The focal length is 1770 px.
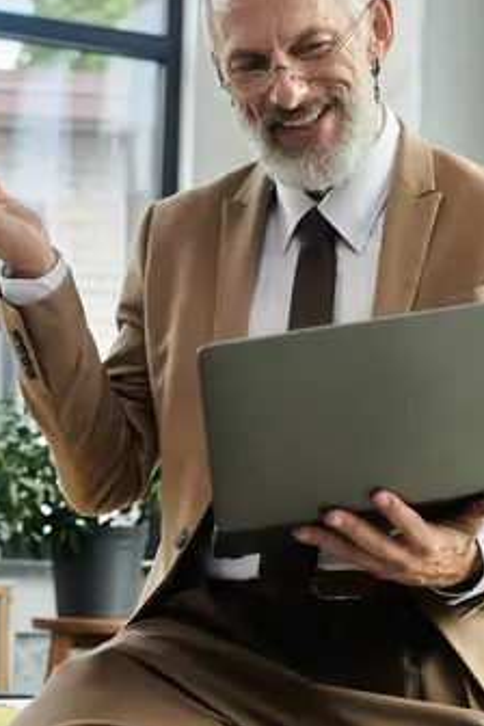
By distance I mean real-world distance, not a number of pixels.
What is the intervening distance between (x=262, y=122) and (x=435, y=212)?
0.21m

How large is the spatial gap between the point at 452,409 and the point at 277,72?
0.53 meters

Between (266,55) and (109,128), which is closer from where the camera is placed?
(266,55)

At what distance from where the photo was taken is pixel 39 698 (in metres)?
1.66

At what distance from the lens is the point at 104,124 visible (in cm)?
449

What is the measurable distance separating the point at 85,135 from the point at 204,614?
2.86 meters

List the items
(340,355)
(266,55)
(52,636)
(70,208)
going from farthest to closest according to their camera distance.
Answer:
(70,208)
(52,636)
(266,55)
(340,355)

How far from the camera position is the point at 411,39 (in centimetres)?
404

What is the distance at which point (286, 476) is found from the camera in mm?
1511

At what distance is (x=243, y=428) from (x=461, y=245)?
42 centimetres

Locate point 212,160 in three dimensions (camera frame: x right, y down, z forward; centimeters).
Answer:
(-7, -50, 442)

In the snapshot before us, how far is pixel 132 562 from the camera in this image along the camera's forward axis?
3670mm

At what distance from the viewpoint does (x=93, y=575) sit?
362 centimetres

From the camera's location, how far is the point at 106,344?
4420 mm

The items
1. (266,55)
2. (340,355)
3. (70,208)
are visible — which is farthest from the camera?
(70,208)

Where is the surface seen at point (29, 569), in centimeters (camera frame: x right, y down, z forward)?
(-50, 48, 413)

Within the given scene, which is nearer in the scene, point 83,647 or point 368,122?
point 368,122

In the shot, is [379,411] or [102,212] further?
[102,212]

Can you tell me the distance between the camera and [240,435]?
4.89ft

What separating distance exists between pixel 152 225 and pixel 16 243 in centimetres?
28

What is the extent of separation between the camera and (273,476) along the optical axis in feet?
4.96

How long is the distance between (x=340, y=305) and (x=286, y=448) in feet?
1.29

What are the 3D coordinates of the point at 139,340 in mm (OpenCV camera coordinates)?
(-116, -26, 2007)
